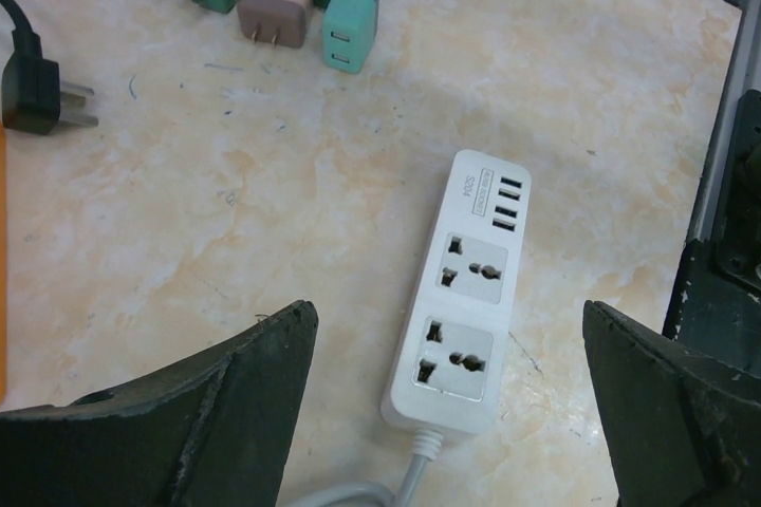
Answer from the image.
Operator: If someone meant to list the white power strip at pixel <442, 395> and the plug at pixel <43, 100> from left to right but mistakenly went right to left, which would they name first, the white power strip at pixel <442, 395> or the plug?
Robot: the white power strip
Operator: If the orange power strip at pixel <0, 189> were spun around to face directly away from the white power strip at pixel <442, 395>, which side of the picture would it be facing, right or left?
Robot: left
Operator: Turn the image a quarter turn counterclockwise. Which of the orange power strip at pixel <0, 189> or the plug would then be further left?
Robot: the plug
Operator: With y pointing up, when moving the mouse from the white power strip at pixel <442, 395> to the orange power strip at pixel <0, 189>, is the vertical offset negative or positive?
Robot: positive
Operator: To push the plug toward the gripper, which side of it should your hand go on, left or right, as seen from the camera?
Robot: left
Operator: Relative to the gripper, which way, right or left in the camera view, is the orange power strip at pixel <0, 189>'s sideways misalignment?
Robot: left
